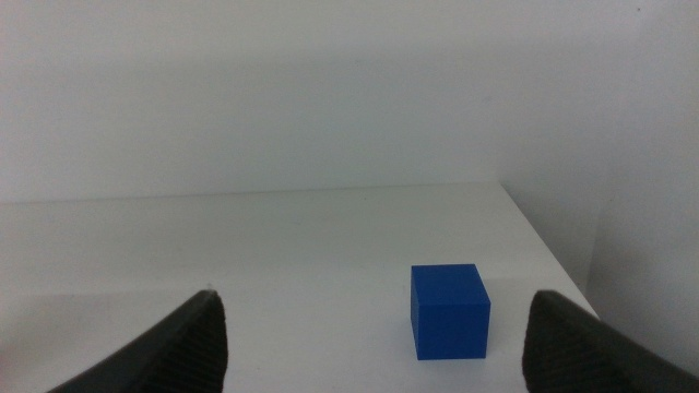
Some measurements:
Input: gap between jaw tips and the blue cube seen at <450, 301>?
Output: approximately 0.235 m
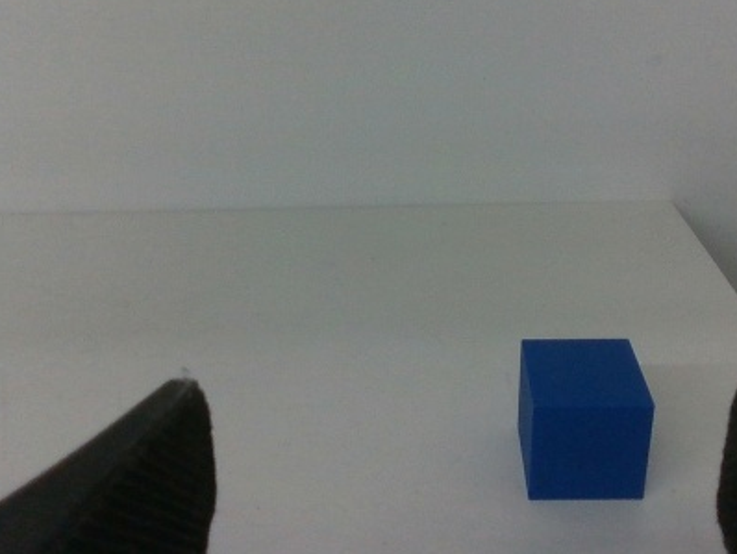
Input: gap between jaw tips and the blue cube seen at <586, 404>?
Output: approximately 0.232 m
